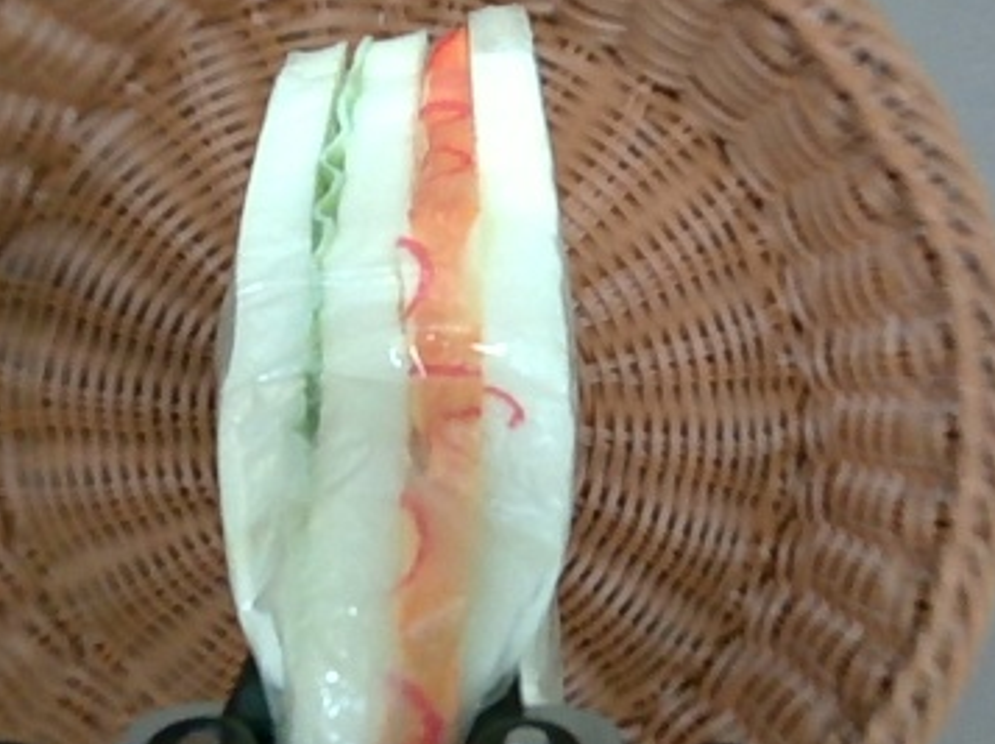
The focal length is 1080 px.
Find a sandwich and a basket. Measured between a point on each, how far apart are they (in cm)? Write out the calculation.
Sandwich: at (397, 463), depth ≈ 13.1 cm
Basket: at (776, 330), depth ≈ 28.4 cm
Difference across the image ≈ 9.0 cm
Depth difference = 28.4 − 13.1 = 15.3 cm
Distance = √(difference across the image² + depth difference²) = √(9.0² + 15.3²) = 17.8 cm
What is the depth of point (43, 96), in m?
0.264
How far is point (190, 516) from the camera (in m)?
0.291
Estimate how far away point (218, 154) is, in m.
0.276
